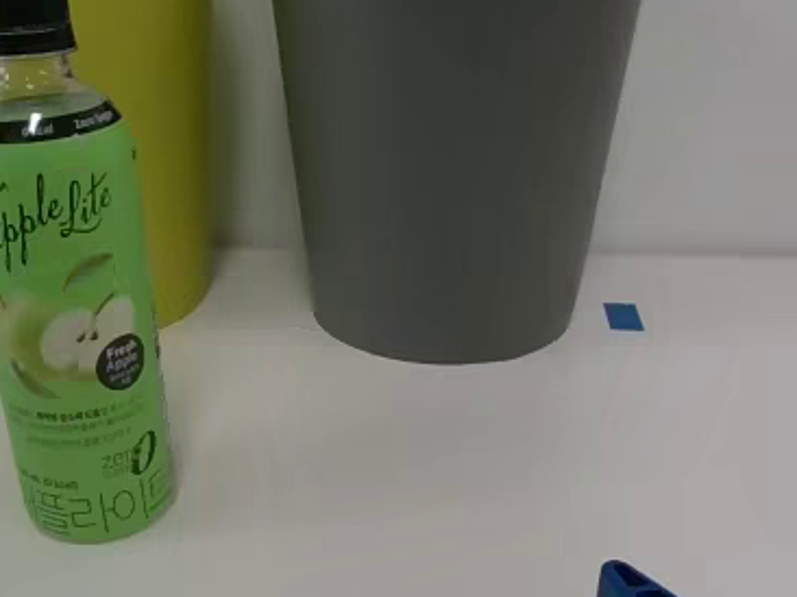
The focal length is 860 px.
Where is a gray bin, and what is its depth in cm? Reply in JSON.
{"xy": [451, 112], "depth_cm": 39.2}
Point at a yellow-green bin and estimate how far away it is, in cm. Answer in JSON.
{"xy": [140, 5], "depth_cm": 41.8}
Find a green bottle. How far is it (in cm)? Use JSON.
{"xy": [48, 188], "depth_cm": 27.2}
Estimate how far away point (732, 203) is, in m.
0.571
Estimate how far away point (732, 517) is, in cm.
34.0
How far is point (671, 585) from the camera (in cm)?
30.9
